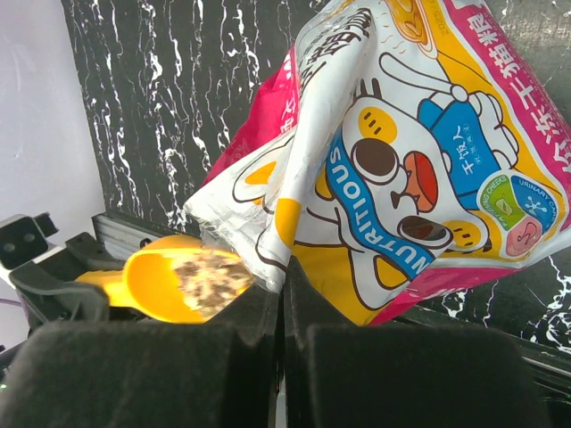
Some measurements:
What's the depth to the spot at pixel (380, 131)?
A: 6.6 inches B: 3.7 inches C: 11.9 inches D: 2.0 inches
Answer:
A
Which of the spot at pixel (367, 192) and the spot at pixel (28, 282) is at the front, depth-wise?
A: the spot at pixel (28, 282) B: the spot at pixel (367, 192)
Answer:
B
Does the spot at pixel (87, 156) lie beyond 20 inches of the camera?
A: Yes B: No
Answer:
A
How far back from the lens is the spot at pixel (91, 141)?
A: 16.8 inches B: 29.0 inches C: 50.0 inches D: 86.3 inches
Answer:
B
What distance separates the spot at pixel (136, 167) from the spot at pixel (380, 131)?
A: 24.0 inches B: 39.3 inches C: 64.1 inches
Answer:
A
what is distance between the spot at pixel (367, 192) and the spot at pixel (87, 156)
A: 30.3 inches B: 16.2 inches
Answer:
A
